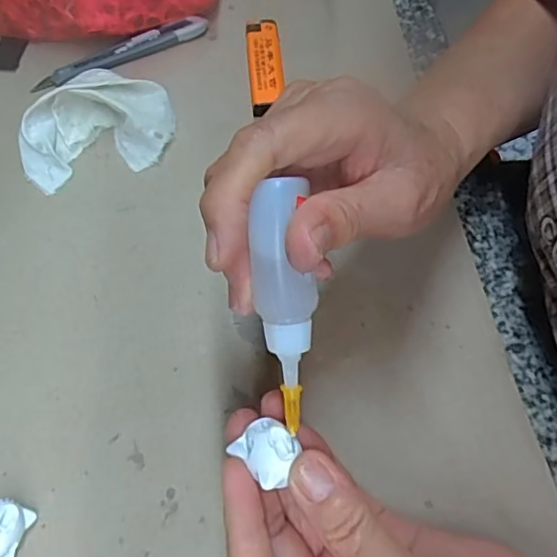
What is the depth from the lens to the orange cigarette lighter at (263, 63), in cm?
39.2
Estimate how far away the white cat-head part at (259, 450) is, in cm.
21.4
